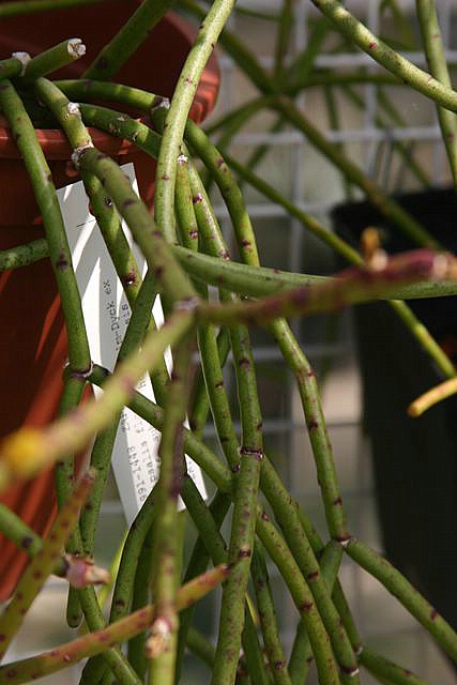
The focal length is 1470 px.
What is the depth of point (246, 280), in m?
0.427
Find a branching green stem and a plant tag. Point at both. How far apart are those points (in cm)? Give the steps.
Branching green stem: pixel (169, 524), depth ~ 39.5 cm
Plant tag: pixel (109, 340), depth ~ 56.7 cm
Offset across the image ~ 5.8 cm
Depth offset = 56.7 - 39.5 = 17.2 cm
Straight-line distance = sqrt(offset across the image**2 + depth offset**2) = sqrt(5.8**2 + 17.2**2) = 18.2 cm
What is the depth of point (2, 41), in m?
0.728
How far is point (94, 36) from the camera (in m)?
0.714
